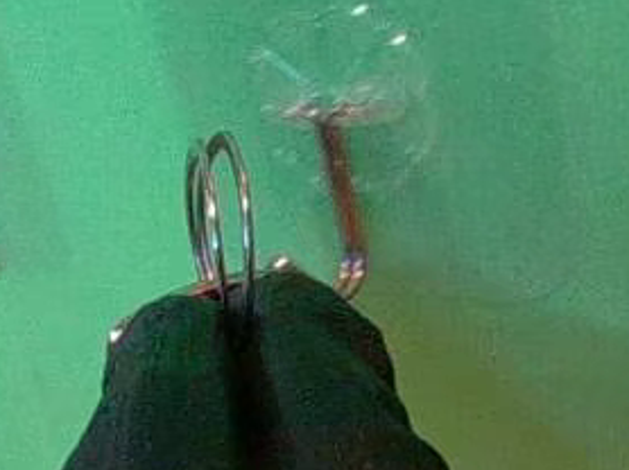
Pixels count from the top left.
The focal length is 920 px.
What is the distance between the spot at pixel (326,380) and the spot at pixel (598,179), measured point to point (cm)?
3.8
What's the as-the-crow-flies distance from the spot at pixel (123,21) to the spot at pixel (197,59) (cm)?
1.3
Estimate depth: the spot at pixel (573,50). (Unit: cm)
9.6
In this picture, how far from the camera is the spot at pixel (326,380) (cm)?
8.2
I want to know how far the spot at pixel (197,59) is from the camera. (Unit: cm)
11.9
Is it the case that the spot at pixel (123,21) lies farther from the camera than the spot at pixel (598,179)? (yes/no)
Yes.
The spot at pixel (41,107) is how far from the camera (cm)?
13.9
